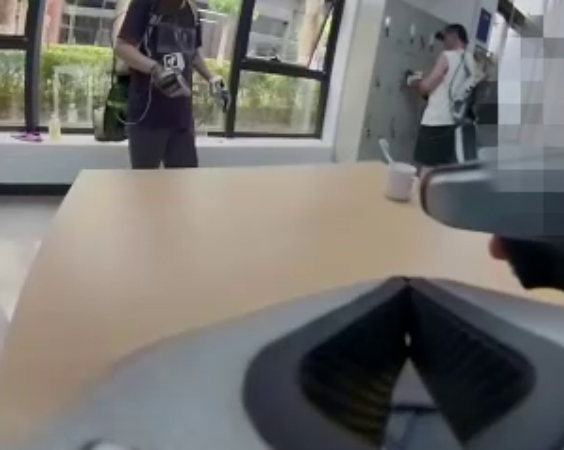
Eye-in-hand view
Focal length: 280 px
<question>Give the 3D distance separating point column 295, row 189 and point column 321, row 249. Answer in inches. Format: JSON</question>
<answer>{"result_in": 10.5}</answer>
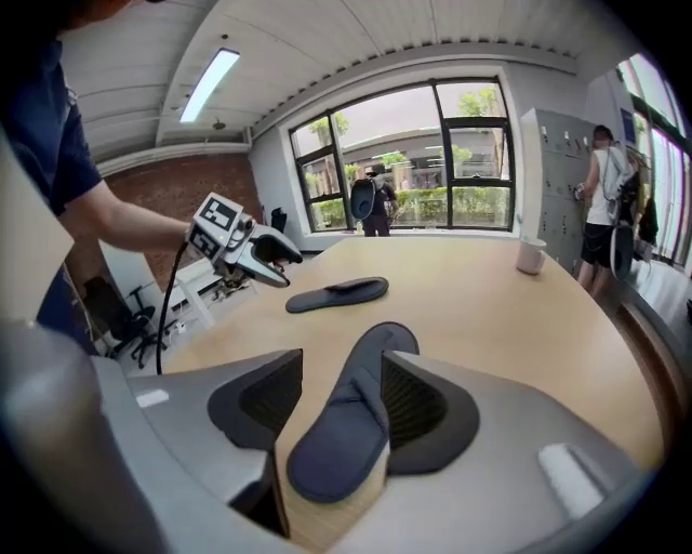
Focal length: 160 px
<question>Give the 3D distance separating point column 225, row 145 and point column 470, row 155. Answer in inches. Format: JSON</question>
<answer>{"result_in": 151.5}</answer>
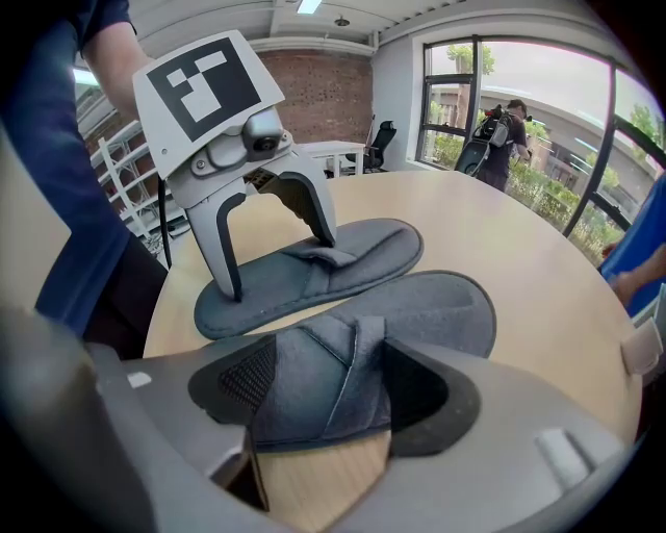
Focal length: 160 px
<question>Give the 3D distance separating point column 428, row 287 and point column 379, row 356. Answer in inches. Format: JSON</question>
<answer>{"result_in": 2.7}</answer>
